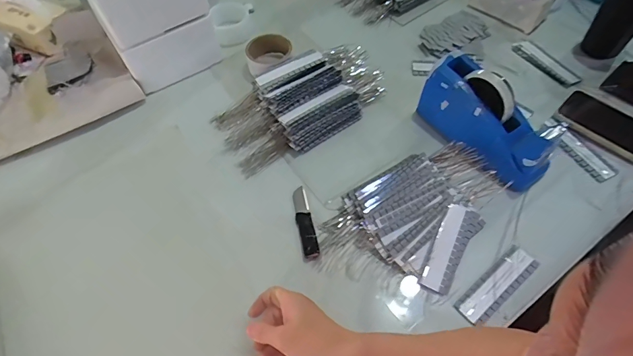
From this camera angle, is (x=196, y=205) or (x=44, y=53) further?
(x=44, y=53)

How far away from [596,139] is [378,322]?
0.476m

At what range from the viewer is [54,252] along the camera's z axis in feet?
1.789

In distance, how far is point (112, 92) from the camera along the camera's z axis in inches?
26.24

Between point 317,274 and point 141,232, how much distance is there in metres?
0.269

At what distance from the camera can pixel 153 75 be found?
69.3 cm

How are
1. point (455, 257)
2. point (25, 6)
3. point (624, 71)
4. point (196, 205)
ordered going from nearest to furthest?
point (455, 257)
point (196, 205)
point (624, 71)
point (25, 6)

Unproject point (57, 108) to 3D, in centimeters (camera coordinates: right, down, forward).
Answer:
(-45.5, -12.1, 67.1)

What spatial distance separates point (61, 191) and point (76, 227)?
7.0cm

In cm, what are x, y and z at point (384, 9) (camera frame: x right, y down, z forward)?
(14.2, -35.1, 79.9)

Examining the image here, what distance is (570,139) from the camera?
61.9 centimetres

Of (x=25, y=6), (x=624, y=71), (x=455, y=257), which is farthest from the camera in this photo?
(x=25, y=6)

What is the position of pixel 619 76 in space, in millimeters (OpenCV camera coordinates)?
(534, -179, 674)

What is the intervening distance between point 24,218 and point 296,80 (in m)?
0.467

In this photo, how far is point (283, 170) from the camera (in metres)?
0.604

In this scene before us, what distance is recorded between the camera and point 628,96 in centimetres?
67.4

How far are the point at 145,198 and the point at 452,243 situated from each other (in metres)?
0.450

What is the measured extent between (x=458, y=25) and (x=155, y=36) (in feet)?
1.890

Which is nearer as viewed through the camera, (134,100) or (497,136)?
(497,136)

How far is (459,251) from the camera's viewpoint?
51.8 cm

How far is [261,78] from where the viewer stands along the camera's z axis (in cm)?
65.1

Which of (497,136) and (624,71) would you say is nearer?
(497,136)

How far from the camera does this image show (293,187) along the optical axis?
0.586 meters
